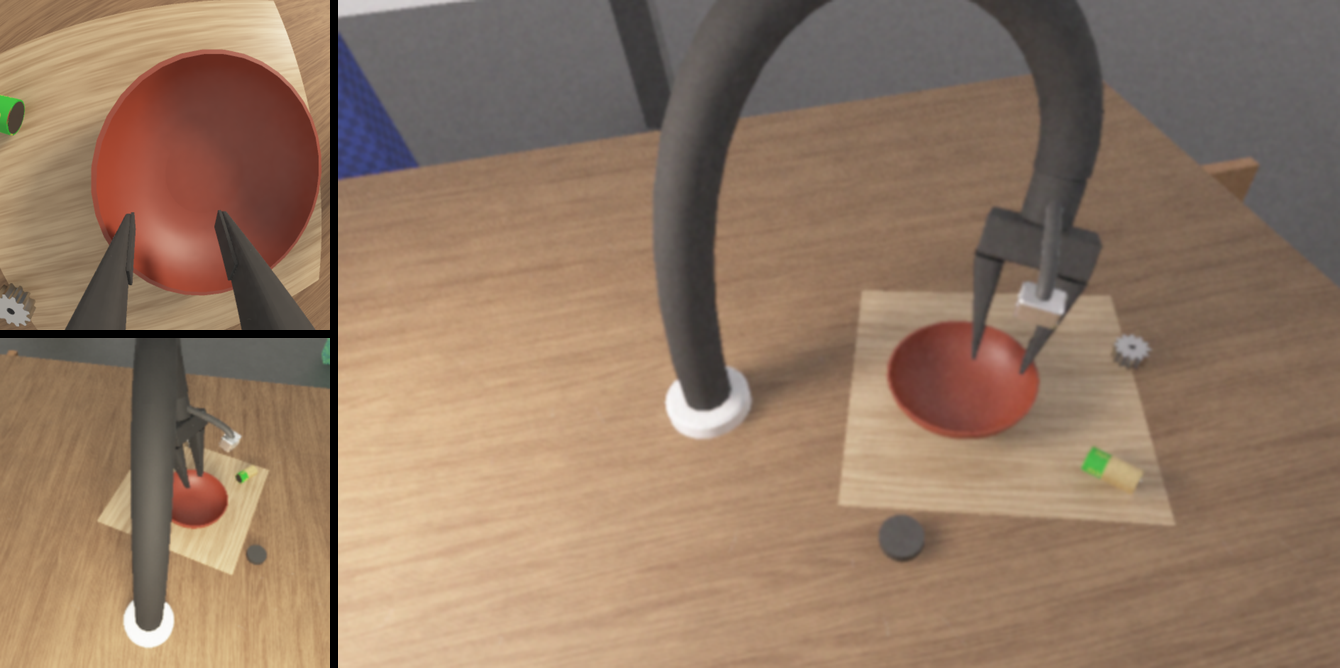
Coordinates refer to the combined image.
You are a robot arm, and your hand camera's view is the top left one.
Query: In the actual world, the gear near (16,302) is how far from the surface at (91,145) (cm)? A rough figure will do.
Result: My estimate is 15 cm.
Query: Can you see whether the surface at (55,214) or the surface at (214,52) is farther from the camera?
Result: The surface at (55,214), I'd say.
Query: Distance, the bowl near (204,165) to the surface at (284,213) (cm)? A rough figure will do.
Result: Approximately 8 cm.
